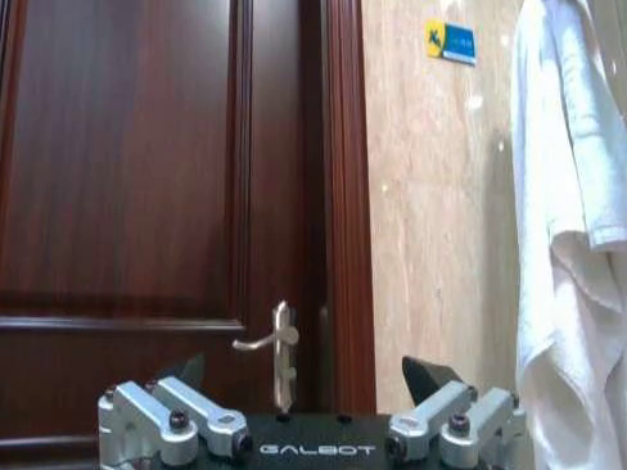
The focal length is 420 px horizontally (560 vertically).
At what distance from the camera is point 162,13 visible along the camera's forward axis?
764 millimetres

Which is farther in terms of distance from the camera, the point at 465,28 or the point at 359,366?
the point at 465,28

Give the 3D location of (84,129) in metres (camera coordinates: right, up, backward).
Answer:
(-0.384, 0.134, -0.677)

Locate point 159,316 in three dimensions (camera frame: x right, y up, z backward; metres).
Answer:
(-0.251, -0.100, -0.675)

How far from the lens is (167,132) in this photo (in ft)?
2.392

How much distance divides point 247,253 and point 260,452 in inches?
24.47

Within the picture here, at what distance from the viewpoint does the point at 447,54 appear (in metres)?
0.865

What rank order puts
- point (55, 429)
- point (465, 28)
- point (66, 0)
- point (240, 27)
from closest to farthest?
1. point (55, 429)
2. point (66, 0)
3. point (240, 27)
4. point (465, 28)

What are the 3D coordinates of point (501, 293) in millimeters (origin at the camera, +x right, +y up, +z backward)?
(355, -82, -815)

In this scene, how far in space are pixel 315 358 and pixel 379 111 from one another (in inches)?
14.10

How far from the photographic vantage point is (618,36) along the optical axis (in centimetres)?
104.6

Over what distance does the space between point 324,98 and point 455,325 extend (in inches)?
15.20

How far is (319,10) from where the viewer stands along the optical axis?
0.804 metres

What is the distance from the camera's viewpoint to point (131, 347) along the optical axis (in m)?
0.652

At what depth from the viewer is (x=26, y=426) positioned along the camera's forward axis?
0.582 m

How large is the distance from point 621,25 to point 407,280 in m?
0.775

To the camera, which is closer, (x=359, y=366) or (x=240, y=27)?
(x=359, y=366)

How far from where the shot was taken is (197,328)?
0.694 metres

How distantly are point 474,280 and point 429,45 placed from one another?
1.177ft

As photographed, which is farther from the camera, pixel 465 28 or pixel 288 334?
pixel 465 28

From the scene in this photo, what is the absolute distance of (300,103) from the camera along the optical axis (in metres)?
0.835

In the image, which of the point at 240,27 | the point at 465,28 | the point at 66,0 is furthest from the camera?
the point at 465,28

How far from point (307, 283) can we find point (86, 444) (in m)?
0.401
